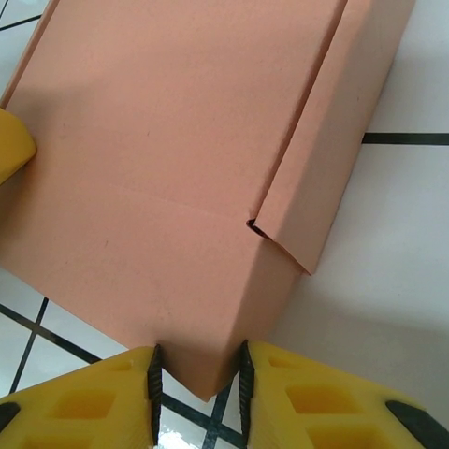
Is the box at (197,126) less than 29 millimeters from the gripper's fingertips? No.
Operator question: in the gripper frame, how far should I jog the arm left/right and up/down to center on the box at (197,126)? Left 1 millimeter; up 52 millimeters.
